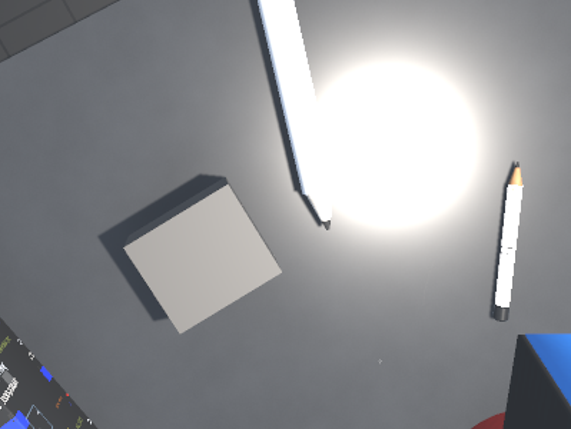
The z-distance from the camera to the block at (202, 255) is 364 millimetres.
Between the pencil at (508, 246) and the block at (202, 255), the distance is 164 millimetres.
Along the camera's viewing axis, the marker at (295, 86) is 369 millimetres out.
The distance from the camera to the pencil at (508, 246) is 406 millimetres.
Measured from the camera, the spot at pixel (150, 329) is 399 millimetres away.
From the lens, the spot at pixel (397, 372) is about 419 millimetres away.
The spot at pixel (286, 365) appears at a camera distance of 411 millimetres.
